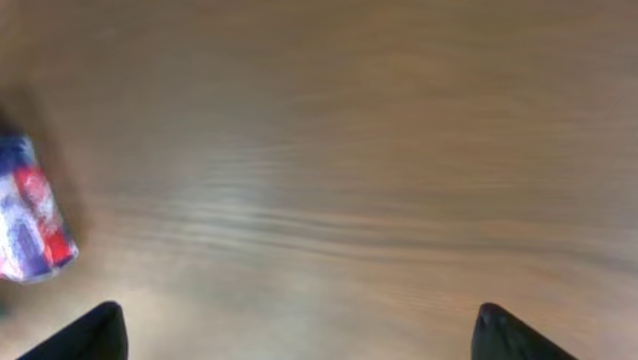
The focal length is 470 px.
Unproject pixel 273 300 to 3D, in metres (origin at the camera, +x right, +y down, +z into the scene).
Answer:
(-0.031, 0.081, 0.316)

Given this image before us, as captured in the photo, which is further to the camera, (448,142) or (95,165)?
(95,165)

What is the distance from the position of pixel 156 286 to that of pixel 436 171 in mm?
276

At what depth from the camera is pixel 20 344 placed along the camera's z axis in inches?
26.72

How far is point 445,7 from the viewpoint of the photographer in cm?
17.9

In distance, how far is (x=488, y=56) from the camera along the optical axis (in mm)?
180

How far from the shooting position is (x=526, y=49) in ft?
0.565

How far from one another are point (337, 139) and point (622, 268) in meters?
0.131

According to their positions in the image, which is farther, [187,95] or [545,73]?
[187,95]

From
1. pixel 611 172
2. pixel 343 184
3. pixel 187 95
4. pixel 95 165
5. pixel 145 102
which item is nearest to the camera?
pixel 611 172

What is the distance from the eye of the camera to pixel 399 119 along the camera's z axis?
210 mm

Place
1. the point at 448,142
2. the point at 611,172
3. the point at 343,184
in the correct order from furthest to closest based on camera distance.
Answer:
1. the point at 343,184
2. the point at 448,142
3. the point at 611,172

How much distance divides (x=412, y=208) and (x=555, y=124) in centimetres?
7.5

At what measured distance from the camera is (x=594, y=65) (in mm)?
164

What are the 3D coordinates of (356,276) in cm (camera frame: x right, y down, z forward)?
(2.1, 5.4, 26.7)

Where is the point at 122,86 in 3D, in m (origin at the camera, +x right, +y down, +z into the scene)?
(-0.130, -0.062, 0.298)

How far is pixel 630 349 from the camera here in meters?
0.206

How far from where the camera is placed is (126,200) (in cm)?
35.5

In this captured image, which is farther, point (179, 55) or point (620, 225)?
point (179, 55)

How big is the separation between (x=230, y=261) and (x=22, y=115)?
0.232 meters

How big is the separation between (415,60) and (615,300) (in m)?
0.129

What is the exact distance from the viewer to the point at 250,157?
26.8cm

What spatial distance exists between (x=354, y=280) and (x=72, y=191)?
270 mm
